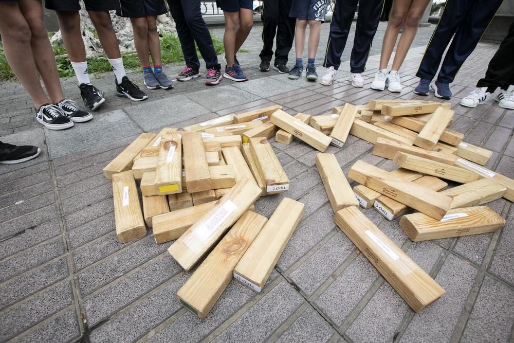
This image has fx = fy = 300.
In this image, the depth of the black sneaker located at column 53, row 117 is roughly 156.9 cm.
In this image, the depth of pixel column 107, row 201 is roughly 111.4 cm.
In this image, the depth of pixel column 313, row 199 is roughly 115.1 cm.
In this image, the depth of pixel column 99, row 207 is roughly 109.1 cm.
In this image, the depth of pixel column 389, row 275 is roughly 86.5 cm.
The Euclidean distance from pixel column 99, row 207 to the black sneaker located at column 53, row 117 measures 80.6 cm.
